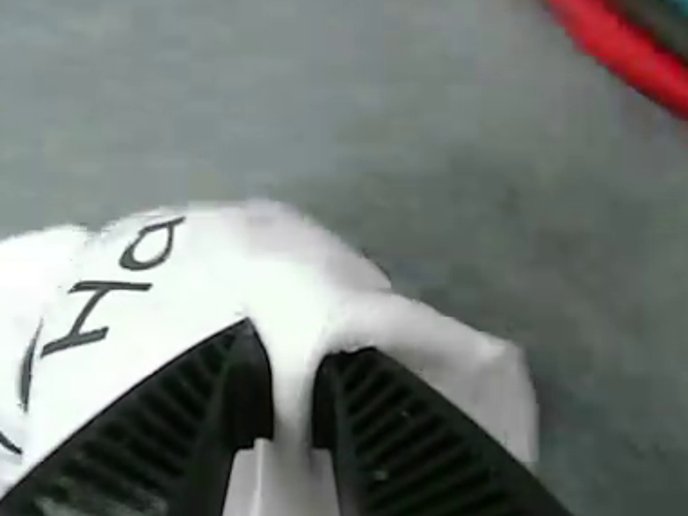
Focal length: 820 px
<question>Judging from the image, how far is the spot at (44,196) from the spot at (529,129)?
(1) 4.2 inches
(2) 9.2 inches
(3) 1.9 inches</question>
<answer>2</answer>
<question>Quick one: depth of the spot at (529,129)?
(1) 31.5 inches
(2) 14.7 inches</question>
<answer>2</answer>
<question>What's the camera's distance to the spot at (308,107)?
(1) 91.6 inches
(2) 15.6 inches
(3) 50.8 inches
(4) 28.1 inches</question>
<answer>2</answer>
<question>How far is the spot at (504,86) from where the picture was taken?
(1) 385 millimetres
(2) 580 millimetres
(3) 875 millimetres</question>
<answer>1</answer>
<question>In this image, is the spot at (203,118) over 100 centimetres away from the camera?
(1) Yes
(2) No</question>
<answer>2</answer>
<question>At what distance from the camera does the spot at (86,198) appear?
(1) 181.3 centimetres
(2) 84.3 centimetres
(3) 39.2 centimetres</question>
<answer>3</answer>
